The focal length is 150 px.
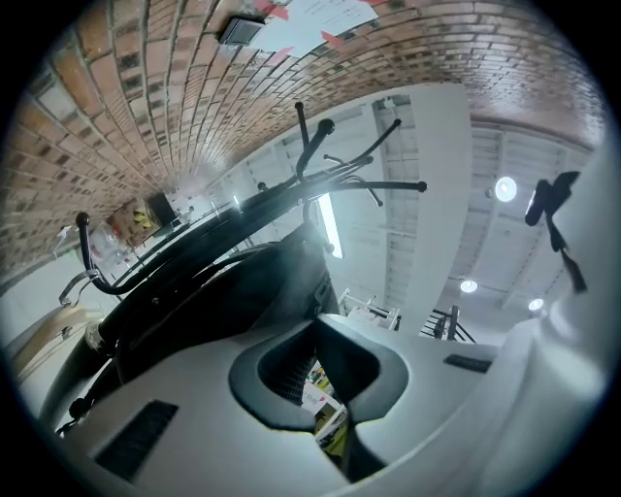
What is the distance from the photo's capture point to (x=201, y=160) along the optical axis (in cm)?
113.3

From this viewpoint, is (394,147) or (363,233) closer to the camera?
(394,147)

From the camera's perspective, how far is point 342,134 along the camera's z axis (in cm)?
150.4

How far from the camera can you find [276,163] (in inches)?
96.26

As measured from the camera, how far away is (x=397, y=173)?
1387 mm

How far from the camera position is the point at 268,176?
2.811 m

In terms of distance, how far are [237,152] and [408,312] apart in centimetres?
323.9

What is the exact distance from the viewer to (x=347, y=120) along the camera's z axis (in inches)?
53.41

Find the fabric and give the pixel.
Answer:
(223,291)

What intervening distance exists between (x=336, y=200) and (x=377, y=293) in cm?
199.7

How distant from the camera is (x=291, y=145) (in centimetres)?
204.4

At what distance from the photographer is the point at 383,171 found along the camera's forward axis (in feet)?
4.529

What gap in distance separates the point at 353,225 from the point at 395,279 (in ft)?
3.841

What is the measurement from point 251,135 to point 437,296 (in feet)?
8.743

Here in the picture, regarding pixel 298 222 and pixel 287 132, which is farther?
pixel 298 222

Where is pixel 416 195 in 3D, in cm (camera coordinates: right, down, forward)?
(115.9, -56.8, 138.1)

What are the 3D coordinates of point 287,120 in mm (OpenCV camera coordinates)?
(-219, -1121, 1058)

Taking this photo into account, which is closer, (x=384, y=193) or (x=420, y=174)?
(x=420, y=174)
